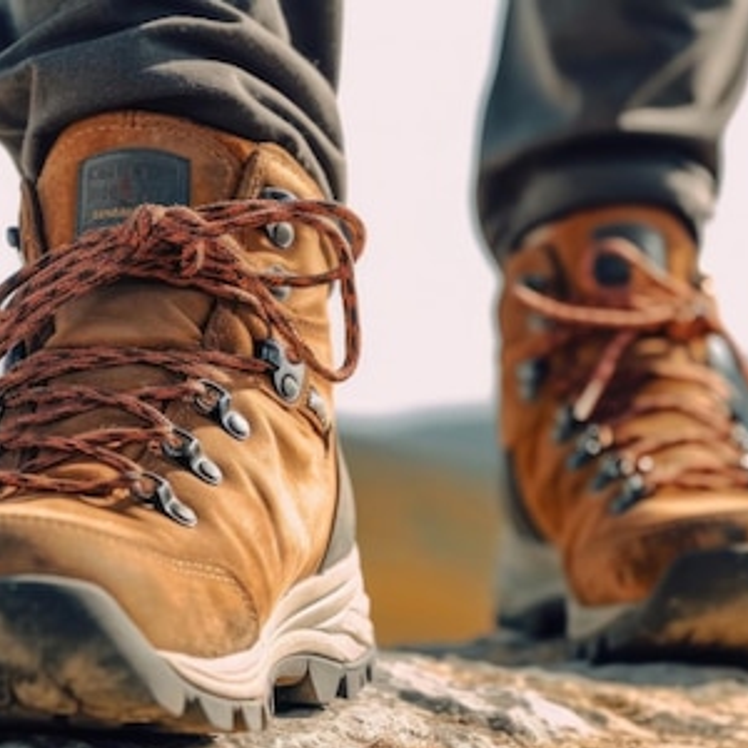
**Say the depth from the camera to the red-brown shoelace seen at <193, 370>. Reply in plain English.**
It's 74.7 cm away.

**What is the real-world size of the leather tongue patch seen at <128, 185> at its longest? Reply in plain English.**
It's about 3.7 cm long.

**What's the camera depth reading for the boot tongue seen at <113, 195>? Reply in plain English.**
I'd say 77.2 cm.

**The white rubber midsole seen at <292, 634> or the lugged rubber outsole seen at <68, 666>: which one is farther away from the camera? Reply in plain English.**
The white rubber midsole, by depth.

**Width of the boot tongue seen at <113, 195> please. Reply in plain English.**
About 7.7 cm across.

